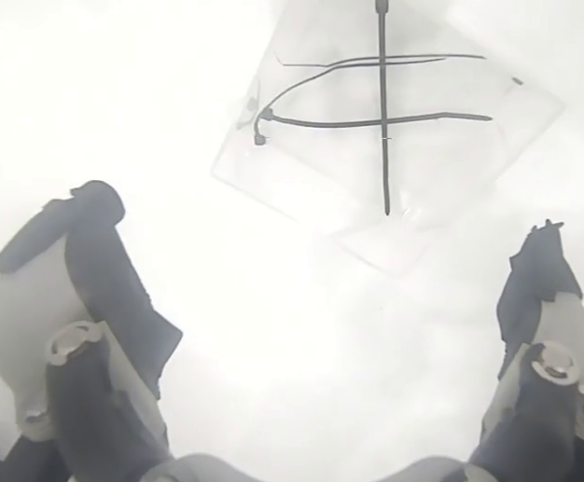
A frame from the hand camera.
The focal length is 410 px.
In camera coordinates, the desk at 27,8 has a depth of 19.6cm.
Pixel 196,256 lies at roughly 26.0cm from the camera.
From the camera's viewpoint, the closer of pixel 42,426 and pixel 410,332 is pixel 42,426.
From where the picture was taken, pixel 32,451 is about 8.1cm away.
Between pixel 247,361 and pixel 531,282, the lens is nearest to pixel 531,282.
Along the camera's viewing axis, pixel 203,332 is 30.0cm out.
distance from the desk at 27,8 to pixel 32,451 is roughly 20.0cm
